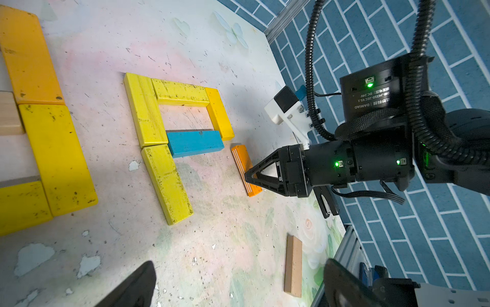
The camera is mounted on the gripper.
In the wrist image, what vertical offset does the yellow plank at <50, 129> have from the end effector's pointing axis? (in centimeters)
About 4.7 cm up.
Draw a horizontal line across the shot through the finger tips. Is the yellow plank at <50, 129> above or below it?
The yellow plank at <50, 129> appears above the finger tips in the shot.
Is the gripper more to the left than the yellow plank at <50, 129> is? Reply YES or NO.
NO
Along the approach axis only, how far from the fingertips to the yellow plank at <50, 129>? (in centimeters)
8.3 cm ahead.
